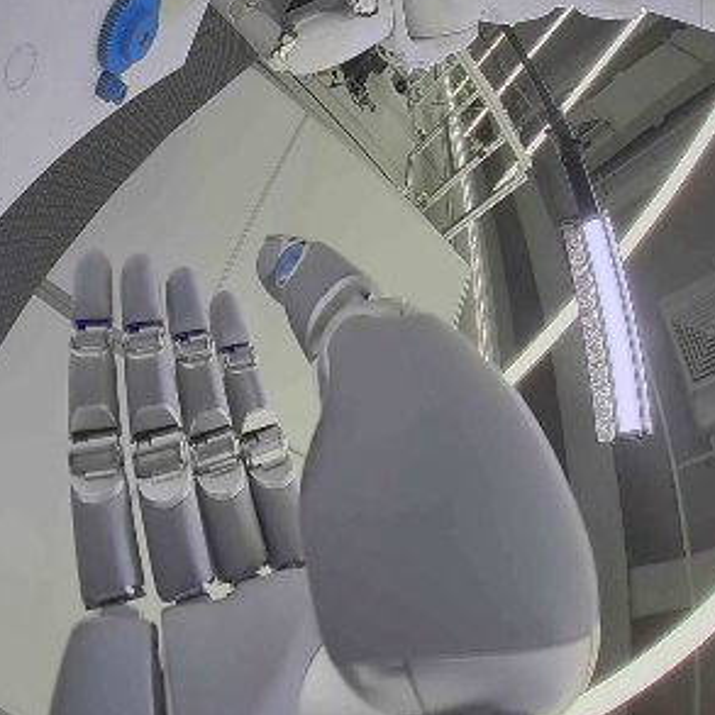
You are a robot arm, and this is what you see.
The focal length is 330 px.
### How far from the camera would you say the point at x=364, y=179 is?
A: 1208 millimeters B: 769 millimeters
A: 1208 millimeters

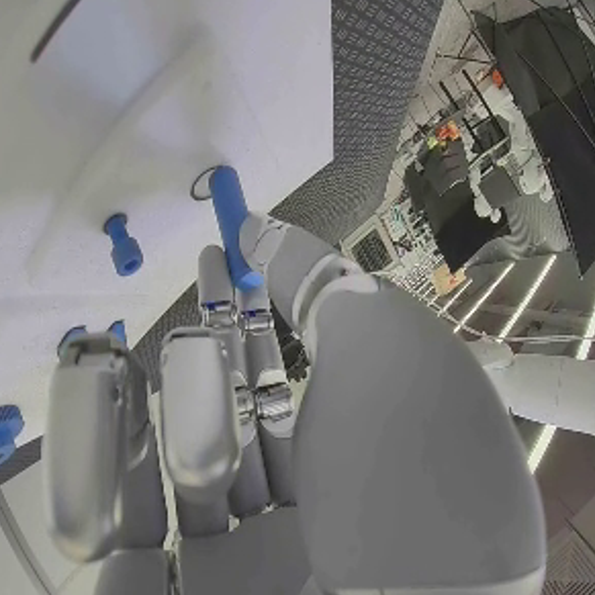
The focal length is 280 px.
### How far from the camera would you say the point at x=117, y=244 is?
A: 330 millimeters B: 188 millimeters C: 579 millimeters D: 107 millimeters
D: 107 millimeters

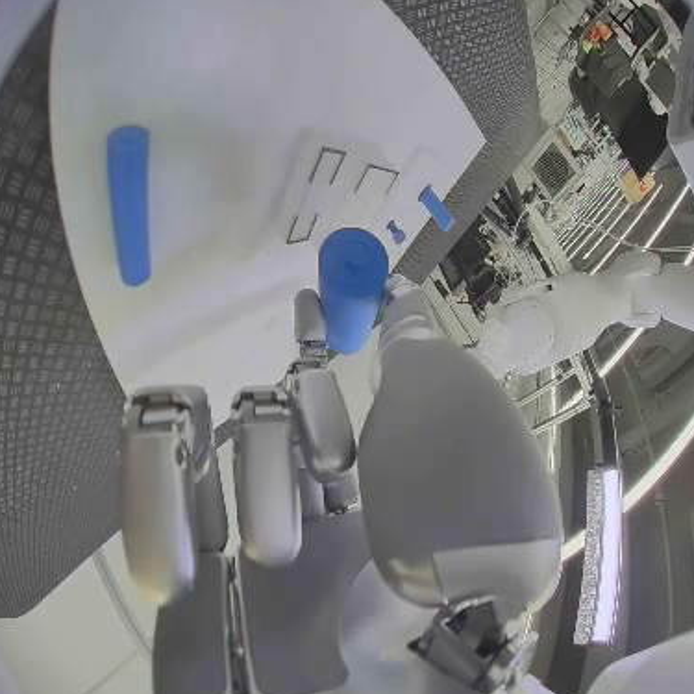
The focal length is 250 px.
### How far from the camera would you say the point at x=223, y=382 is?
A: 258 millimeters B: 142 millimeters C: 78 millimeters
A: 258 millimeters

